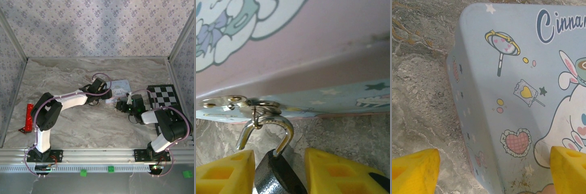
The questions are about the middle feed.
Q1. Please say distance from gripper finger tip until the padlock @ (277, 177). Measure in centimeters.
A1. 1.2 centimeters

